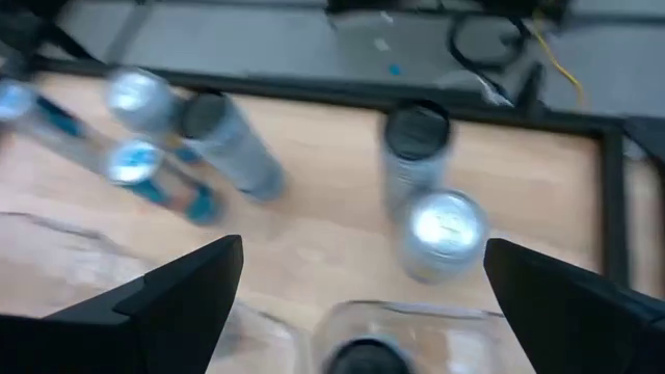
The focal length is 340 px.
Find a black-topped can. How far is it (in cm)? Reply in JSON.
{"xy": [417, 129], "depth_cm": 24.9}
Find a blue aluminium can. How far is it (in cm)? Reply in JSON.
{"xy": [141, 169], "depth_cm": 30.6}
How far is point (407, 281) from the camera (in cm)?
36.1
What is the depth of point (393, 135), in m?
0.252
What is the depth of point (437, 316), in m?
0.343
